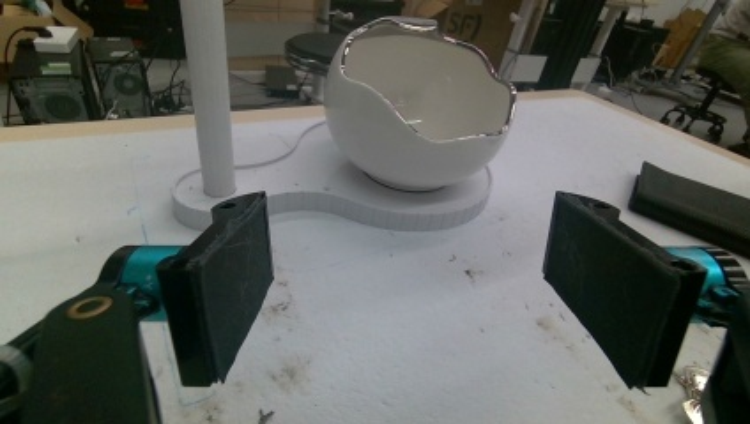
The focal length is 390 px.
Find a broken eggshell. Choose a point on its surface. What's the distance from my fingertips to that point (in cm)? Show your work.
Where the fingertips would meet: at (408, 237), depth ~ 11.4 cm
Broken eggshell: at (416, 106), depth ~ 33.7 cm
Ahead = object depth - fingertip depth = 33.7 - 11.4 = 22.3 cm
Right of the fingertips ~ 2.7 cm
Down from the fingertips ~ -10.0 cm
Total distance = sqrt(ahead**2 + right**2 + down**2) = sqrt(22.3**2 + 2.7**2 + (-10.0)**2) = 24.6 cm
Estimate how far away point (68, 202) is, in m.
0.243
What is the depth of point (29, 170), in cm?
26.4
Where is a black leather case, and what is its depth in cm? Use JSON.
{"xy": [699, 204], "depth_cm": 33.9}
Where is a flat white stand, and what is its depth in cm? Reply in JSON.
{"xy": [397, 211], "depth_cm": 26.5}
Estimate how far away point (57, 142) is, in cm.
29.6
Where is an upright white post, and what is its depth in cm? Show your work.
Pixel: (207, 98)
Opposite edges: (193, 99), (228, 95)
Apparent span = sqrt((228 - 193)**2 + (99 - 95)**2) = 35 px
True span ~ 1.9 cm
Depth = focal length * true span / apparent span = 390 * 1.9 / 35 = 21.2 cm
